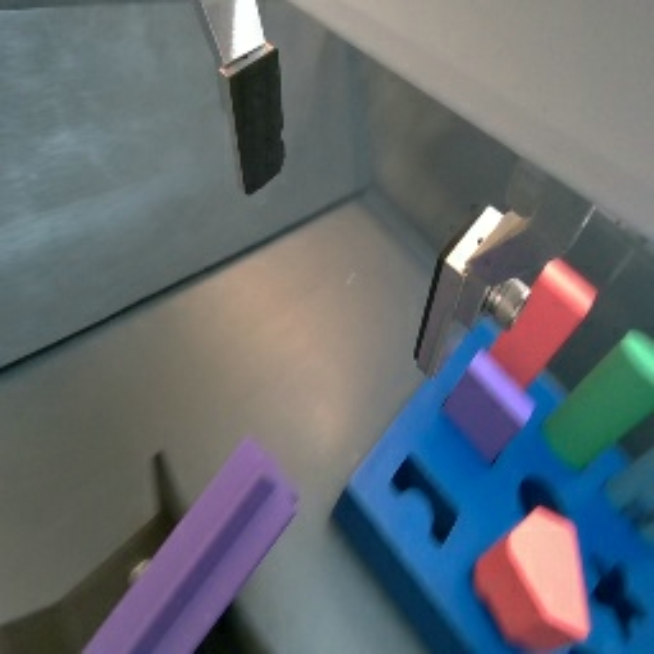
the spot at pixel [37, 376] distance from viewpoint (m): 0.328
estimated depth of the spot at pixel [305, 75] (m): 0.514
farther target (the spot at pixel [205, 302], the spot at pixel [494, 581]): spot at pixel [205, 302]
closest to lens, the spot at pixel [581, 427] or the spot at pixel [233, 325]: spot at pixel [581, 427]
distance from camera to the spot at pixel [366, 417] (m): 0.393
